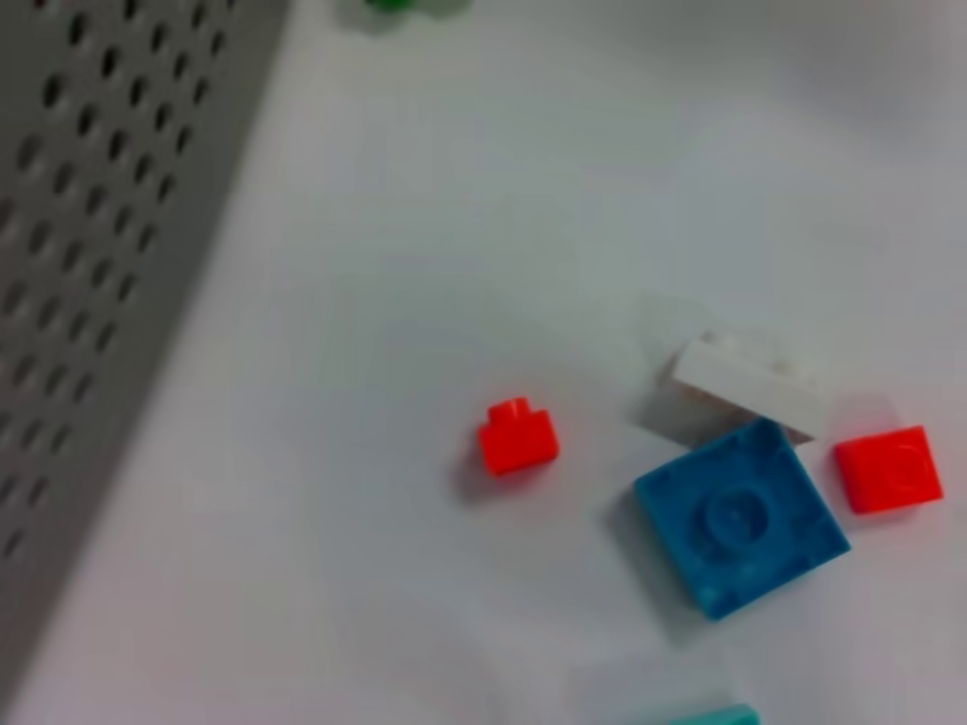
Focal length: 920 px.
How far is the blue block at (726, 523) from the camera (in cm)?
18.8
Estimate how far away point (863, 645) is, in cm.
19.3
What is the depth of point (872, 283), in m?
0.204
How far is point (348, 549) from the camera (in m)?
0.203
